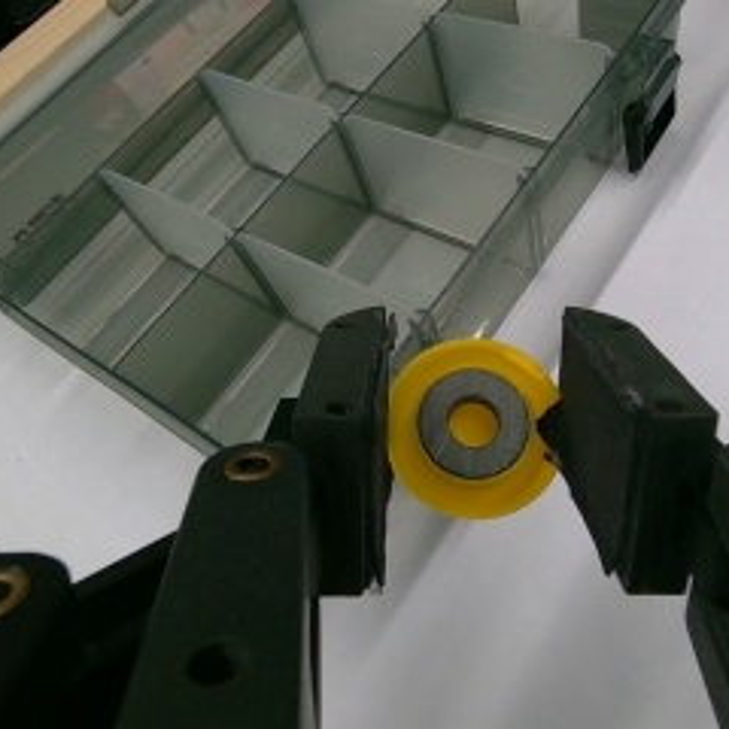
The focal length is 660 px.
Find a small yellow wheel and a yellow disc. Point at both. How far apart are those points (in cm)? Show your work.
Small yellow wheel: at (472, 393), depth ≈ 9.6 cm
Yellow disc: at (490, 496), depth ≈ 9.2 cm
Offset in the image plane ≈ 1.4 cm
Depth offset = 9.6 − 9.2 = 0.4 cm
Distance = √(offset in the image plane² + depth offset²) = √(1.4² + 0.4²) = 1.5 cm
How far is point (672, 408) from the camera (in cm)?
7.6
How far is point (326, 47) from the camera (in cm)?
25.0
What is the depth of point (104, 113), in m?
0.295
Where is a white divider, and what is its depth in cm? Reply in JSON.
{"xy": [277, 123], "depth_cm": 21.8}
